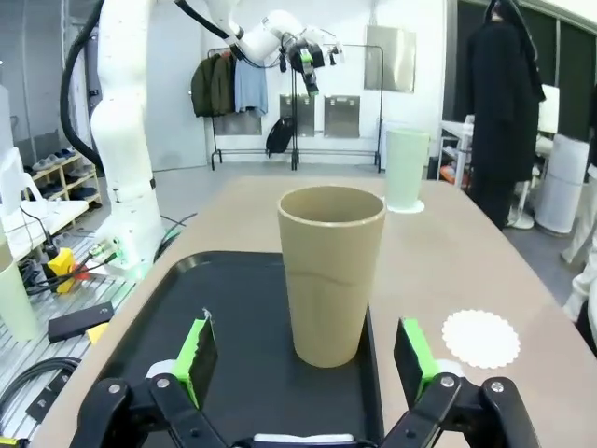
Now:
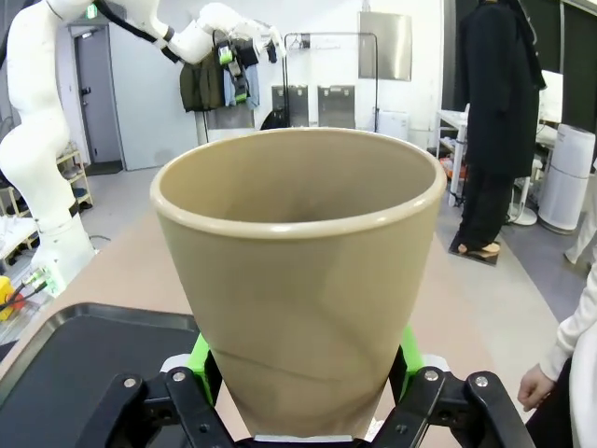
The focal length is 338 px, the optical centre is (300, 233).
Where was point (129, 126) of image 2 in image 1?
hidden
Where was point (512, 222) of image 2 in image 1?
[511, 226]
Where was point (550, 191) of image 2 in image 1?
[547, 197]
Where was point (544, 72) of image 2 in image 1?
[544, 86]
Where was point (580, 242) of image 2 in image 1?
[575, 243]
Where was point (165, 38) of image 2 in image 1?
[237, 36]
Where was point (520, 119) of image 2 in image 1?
[522, 129]
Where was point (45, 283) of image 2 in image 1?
[114, 254]
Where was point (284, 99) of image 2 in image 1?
[291, 108]
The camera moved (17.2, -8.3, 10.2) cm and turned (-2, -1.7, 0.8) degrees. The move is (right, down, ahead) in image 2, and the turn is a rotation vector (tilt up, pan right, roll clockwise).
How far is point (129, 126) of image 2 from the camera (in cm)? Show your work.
Same point in image 1: hidden, so can't triangulate
Estimated depth ≈ 375.9 cm
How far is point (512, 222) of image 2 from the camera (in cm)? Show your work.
Same point in image 1: (511, 226)
Lens distortion: too large to triangulate
Estimated depth ≈ 235.1 cm
